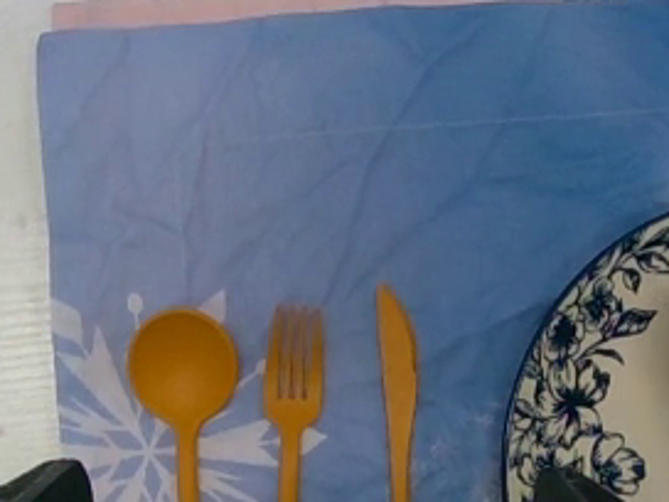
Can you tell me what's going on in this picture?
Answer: An orange-yellow spoon, fork and knife lie side by side on a blue cloth with a white snowflake design, next to a plate with a dark blue floral rim.
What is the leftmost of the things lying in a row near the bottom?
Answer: It is an orange-yellow spoon with a round bowl.
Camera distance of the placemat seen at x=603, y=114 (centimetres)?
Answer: ~39.9 cm
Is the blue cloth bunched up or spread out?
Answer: It is spread out flat, with some light creases.
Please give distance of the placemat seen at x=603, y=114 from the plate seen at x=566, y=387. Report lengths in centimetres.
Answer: ~11.4 cm
